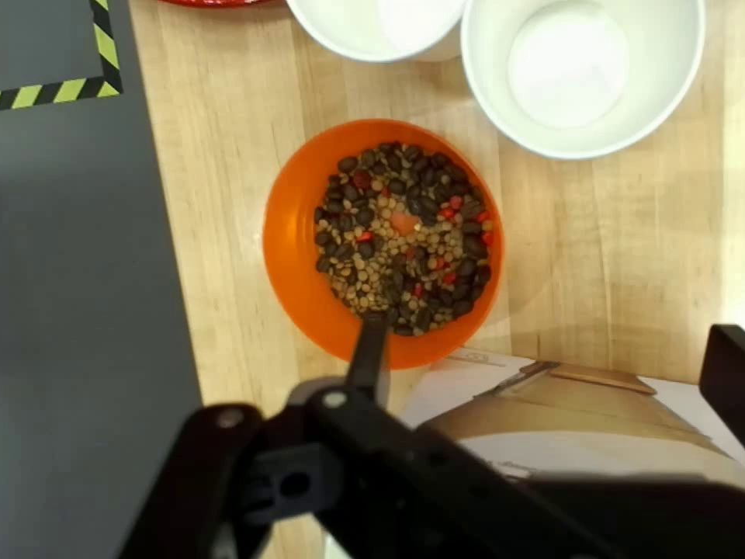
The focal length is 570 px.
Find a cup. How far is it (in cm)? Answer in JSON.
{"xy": [579, 64], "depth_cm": 25.7}
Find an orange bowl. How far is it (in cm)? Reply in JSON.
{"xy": [317, 311], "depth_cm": 31.5}
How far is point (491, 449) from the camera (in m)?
0.218
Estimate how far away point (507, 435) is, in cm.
23.0
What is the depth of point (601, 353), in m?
0.305
